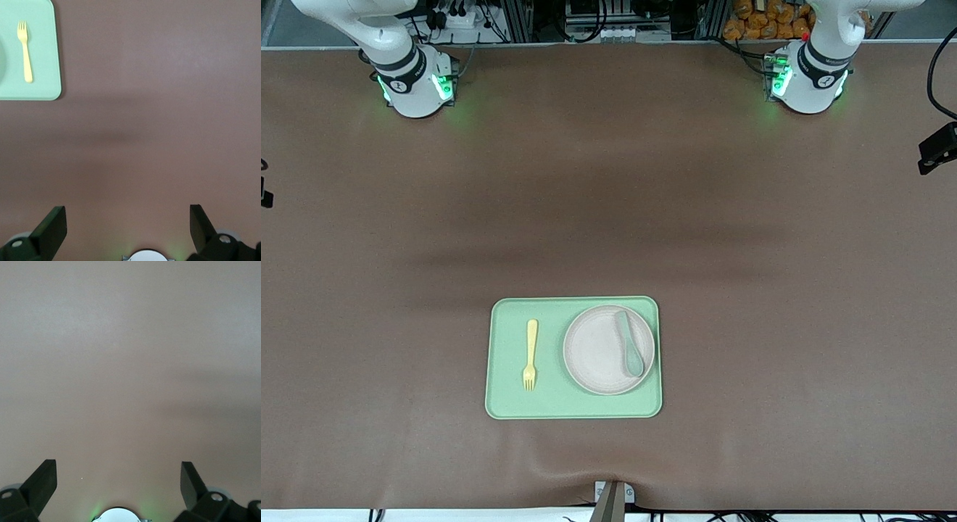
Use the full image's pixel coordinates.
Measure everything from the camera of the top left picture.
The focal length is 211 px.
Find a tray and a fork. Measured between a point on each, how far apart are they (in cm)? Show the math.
Tray: pixel (43, 82), depth ~ 57.9 cm
Fork: pixel (24, 52), depth ~ 55.9 cm
Offset in the image plane ~ 8.8 cm
Depth offset = 57.9 - 55.9 = 2.0 cm
Total distance = sqrt(offset in the image plane**2 + depth offset**2) = sqrt(8.8**2 + 2.0**2) = 9.0 cm
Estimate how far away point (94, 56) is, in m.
0.56
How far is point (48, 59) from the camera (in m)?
0.56
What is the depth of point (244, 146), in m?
0.59
